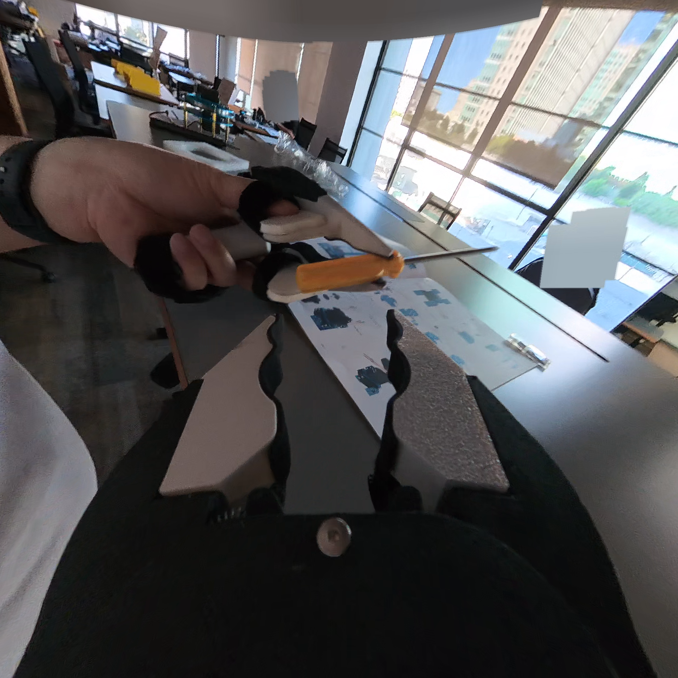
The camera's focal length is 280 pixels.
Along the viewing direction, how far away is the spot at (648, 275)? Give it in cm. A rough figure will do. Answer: 258
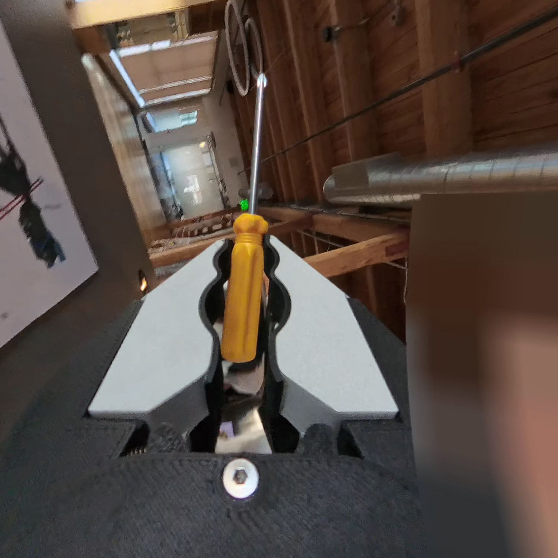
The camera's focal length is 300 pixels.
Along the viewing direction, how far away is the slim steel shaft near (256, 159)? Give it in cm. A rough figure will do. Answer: 16
